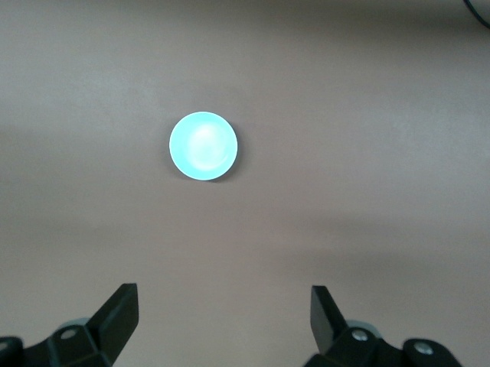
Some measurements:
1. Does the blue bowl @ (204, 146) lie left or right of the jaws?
left
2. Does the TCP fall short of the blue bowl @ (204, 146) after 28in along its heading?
no
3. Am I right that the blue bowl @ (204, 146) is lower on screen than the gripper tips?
no
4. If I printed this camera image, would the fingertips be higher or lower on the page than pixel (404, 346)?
higher
